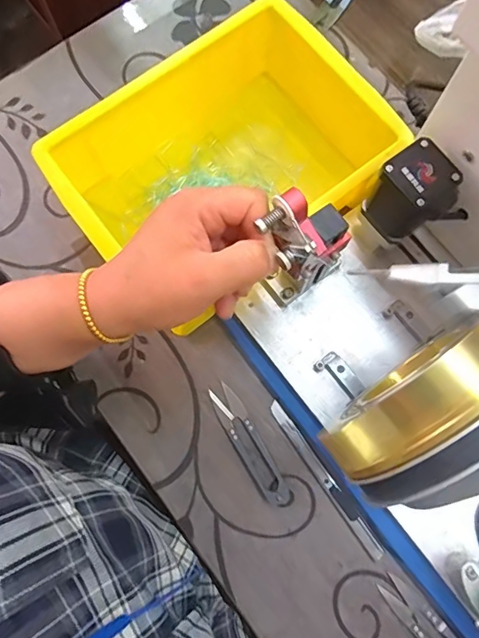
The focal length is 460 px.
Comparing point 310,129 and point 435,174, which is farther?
point 310,129

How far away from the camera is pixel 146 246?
26.3 cm

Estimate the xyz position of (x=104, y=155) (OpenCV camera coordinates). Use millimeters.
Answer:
(-117, -141, 401)

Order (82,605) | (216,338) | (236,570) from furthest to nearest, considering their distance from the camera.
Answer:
(216,338), (236,570), (82,605)

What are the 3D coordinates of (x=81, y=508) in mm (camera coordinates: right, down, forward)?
(-86, 104, 248)

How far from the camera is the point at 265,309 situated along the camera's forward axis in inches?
14.86

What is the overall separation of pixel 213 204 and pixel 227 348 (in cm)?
16.3

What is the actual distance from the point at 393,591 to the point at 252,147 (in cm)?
40.0

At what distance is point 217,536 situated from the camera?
0.354 meters

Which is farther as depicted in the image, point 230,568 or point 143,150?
point 143,150

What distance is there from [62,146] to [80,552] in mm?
293

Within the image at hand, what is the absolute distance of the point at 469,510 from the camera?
0.337 m

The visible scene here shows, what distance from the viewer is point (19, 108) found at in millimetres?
452

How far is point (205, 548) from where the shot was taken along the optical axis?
1.158 feet

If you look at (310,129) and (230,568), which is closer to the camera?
(230,568)

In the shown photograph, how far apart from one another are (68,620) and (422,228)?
1.136ft

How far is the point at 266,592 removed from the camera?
344mm

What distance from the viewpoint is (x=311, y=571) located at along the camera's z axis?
34.9cm

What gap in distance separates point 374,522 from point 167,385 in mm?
198

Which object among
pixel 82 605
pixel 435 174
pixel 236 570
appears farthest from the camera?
pixel 236 570

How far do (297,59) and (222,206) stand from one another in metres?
0.248

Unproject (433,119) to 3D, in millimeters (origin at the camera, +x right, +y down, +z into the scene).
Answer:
(132, -135, 312)

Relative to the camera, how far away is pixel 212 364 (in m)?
0.390
